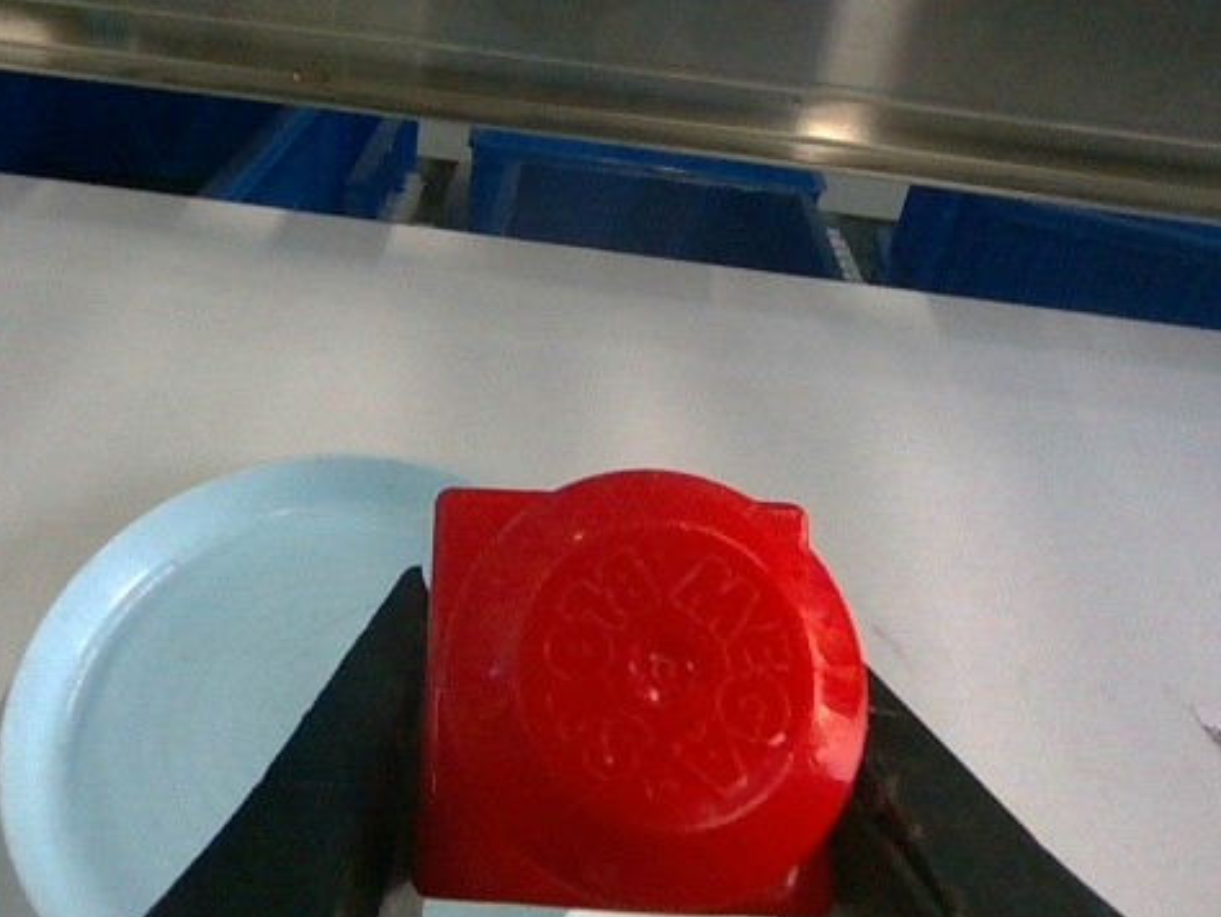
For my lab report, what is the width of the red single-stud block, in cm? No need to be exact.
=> 3 cm
